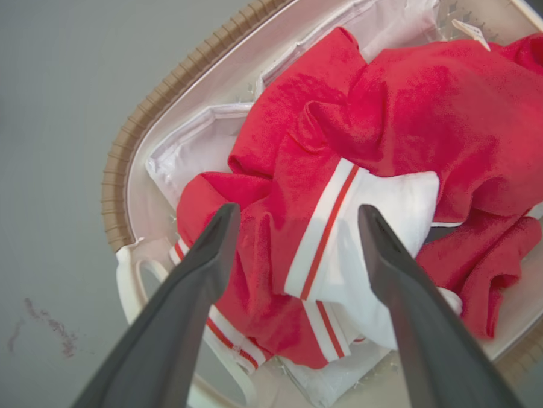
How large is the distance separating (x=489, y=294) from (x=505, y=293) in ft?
0.077

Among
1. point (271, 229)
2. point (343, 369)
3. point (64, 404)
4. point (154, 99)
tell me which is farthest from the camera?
point (64, 404)

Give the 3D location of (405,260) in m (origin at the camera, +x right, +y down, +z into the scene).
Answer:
(0.035, 0.015, 0.075)

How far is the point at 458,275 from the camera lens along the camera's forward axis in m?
0.167

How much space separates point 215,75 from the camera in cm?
18.2

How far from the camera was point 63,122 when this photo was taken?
338 mm

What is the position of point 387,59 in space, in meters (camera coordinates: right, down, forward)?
(0.077, -0.096, 0.184)

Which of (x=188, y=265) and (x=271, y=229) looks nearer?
(x=188, y=265)

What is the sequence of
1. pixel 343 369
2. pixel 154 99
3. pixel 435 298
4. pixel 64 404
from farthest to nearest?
pixel 64 404, pixel 343 369, pixel 154 99, pixel 435 298

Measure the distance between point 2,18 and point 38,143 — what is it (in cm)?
18.1

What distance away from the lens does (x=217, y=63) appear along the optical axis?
0.580 feet

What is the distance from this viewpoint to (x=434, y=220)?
17.7cm

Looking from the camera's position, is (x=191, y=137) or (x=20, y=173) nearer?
(x=191, y=137)

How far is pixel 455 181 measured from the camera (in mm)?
161

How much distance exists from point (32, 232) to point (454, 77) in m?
0.421

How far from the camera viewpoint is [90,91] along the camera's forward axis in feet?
1.110

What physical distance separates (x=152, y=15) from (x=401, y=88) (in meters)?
0.317

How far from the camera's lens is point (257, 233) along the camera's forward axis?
145mm

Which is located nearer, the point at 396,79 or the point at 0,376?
the point at 396,79

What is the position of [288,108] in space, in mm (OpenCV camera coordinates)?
(11, -60, 182)

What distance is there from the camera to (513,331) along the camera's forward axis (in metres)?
0.147

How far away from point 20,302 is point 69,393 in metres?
0.111

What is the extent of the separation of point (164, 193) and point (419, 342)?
0.544 feet
